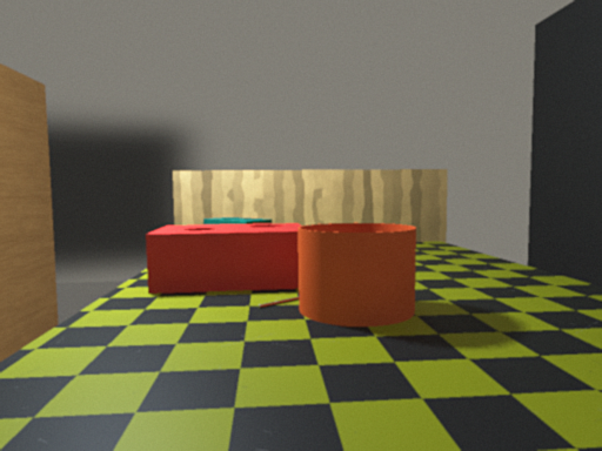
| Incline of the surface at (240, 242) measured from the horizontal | 90 deg |
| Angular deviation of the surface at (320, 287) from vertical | 0 deg |
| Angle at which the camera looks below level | 5 deg |
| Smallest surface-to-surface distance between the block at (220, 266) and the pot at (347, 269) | 1.8 in |
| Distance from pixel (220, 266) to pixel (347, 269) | 7.3 in |
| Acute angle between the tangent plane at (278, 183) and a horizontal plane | 90 deg |
